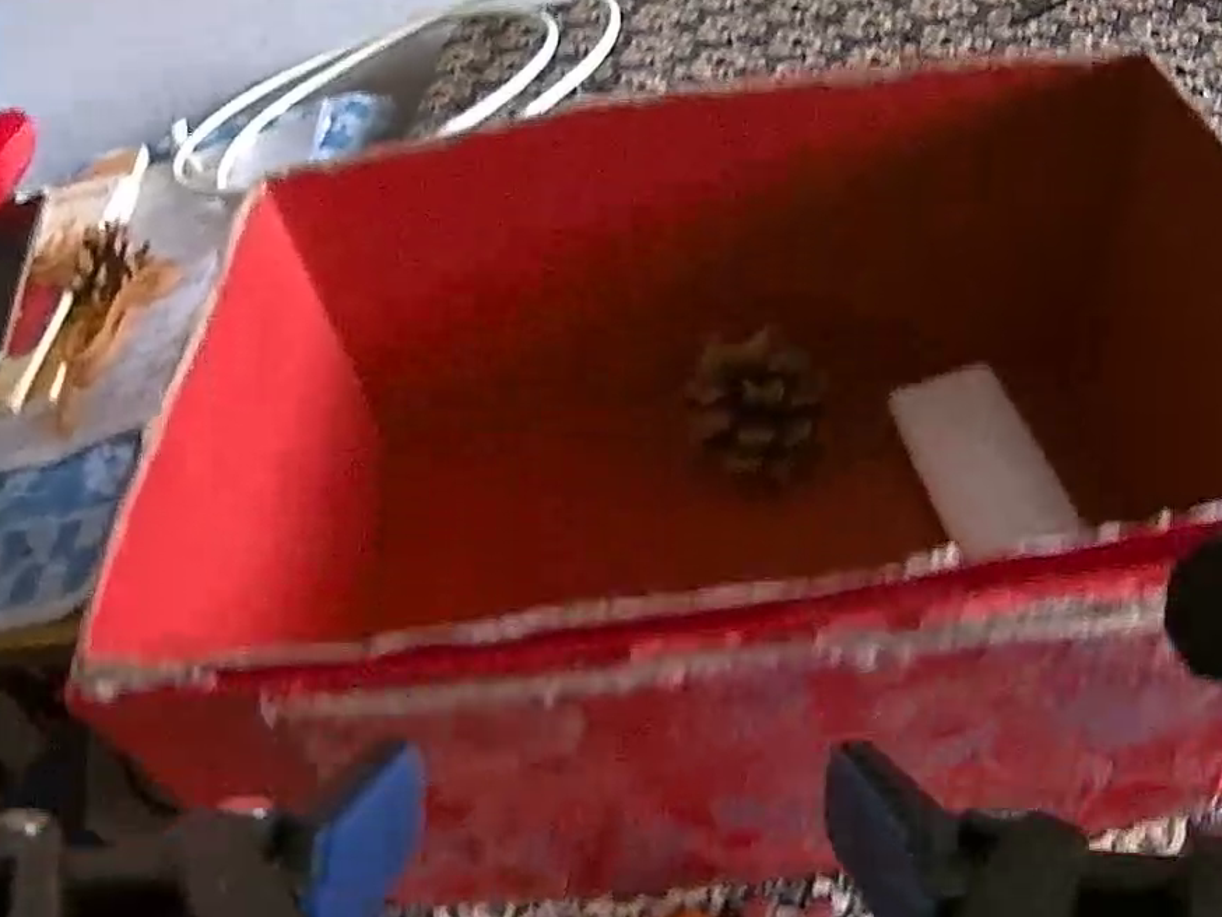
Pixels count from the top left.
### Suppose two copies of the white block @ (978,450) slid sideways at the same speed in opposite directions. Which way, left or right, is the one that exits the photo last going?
left

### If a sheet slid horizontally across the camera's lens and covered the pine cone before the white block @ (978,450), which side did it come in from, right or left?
left

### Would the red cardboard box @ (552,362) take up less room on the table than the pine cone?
no

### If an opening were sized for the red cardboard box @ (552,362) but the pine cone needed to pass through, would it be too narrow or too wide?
too wide

